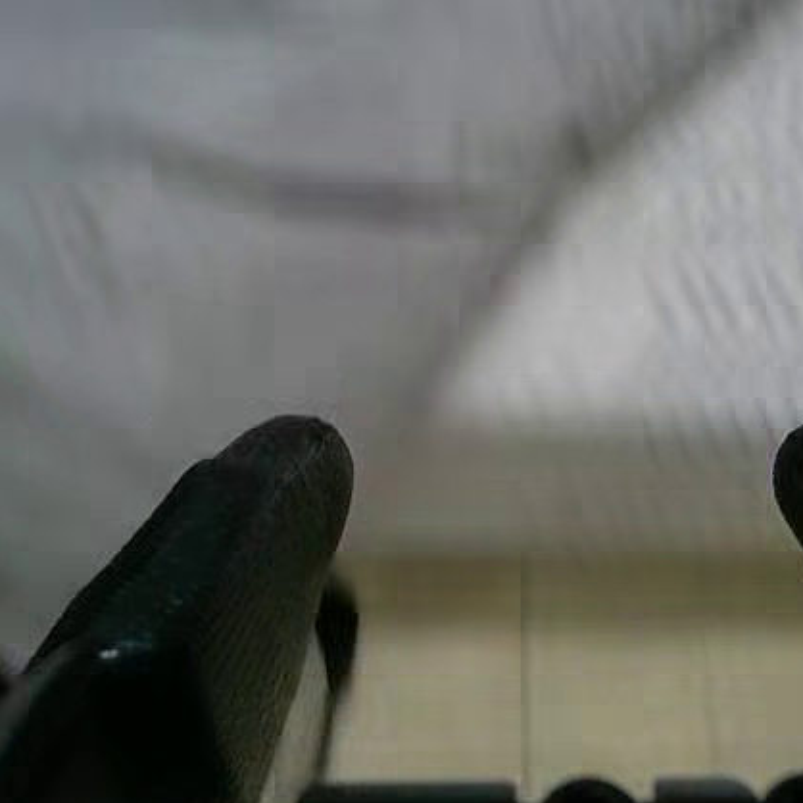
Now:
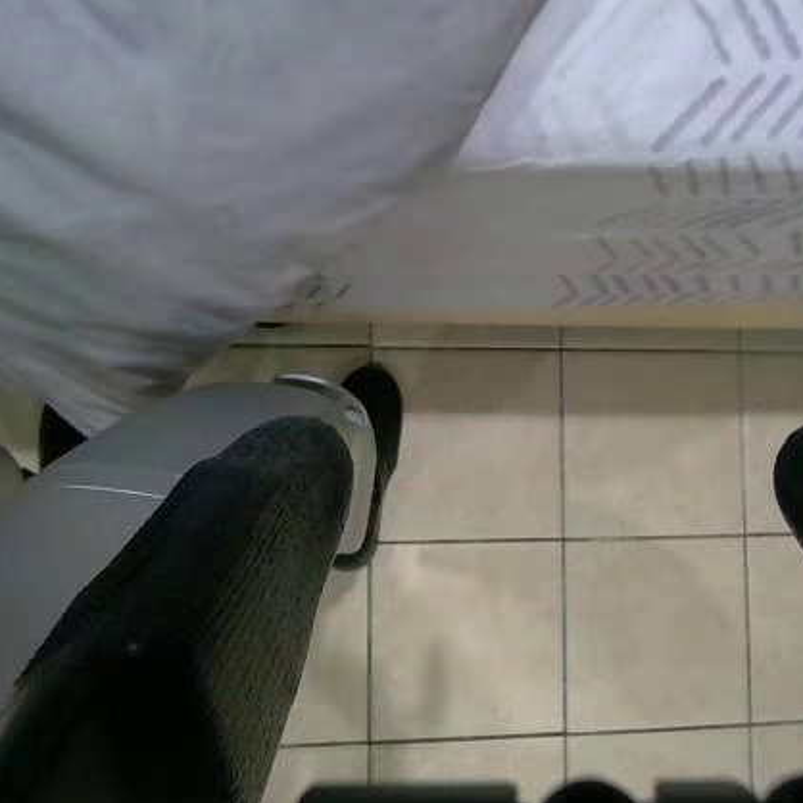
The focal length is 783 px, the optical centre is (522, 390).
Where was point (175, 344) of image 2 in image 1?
hidden
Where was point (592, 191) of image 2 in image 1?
[552, 442]
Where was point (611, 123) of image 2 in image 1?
[569, 385]
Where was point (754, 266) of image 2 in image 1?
[709, 505]
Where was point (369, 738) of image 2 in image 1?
out of view
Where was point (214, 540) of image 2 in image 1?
on the gripper
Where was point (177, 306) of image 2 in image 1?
hidden
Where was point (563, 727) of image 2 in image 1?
out of view
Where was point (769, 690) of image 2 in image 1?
out of view
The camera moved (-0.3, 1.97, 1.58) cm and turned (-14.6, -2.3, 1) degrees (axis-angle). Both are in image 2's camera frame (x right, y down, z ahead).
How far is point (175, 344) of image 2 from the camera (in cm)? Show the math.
Same point in image 1: hidden, so can't triangulate
Depth ≈ 33.5 cm
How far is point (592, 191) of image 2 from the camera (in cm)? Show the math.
Same point in image 1: (552, 442)
Lens distortion: small
Corrected for the turn = (552, 442) rotated by (14.6, 2.3, -1) degrees = (584, 240)
Shift in y = 240 - 191 = 49 px
Pixels from centre = 240 - 390 = -150 px
Depth = (focal length · move down - pixels from centre · move ahead) / shift = (783 · 1.97 - (-150) · 1.58) / 49 = (1542.51 - (-237)) / 49 = 1779.51 / 49 = 36.3 cm
